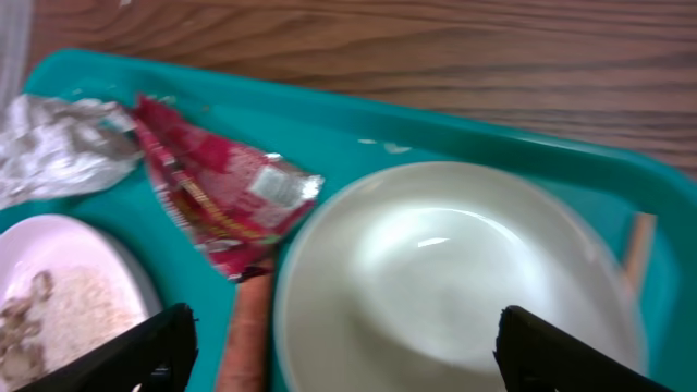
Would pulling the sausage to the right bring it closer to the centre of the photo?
yes
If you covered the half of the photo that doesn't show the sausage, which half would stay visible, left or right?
left
